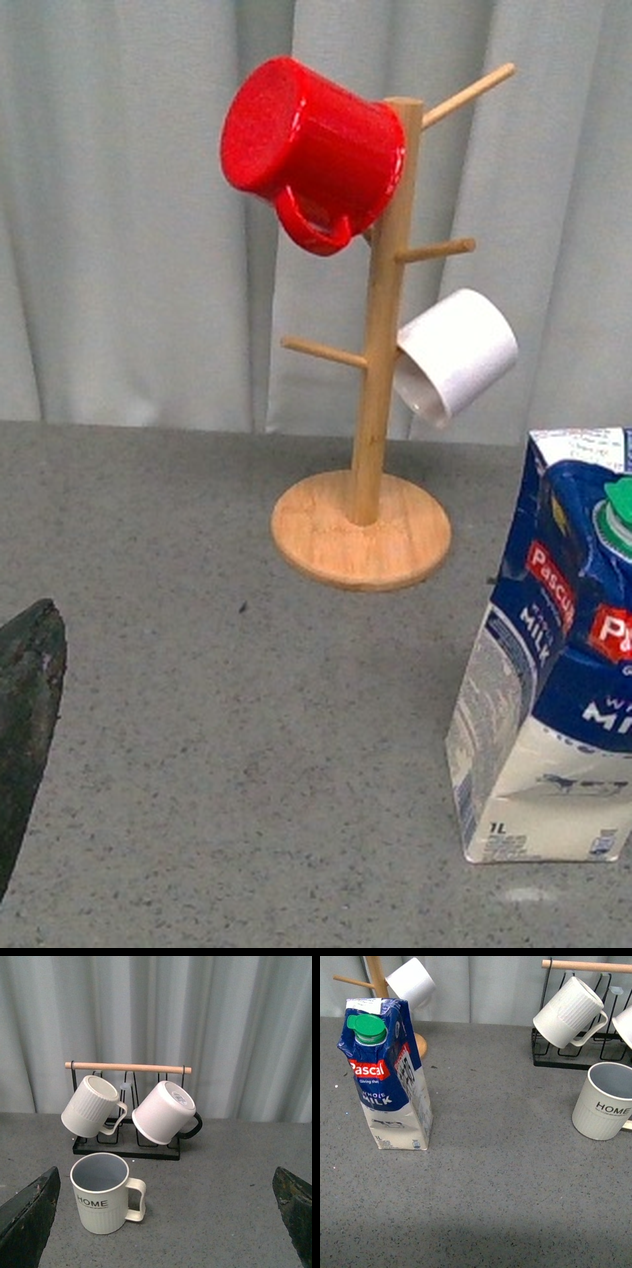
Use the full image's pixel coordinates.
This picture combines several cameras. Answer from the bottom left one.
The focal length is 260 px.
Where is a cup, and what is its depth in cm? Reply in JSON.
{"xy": [102, 1203], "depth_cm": 34.7}
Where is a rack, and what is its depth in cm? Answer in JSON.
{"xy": [127, 1144], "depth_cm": 57.9}
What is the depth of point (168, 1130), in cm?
47.1
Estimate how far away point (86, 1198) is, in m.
0.34
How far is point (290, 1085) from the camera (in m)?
0.66
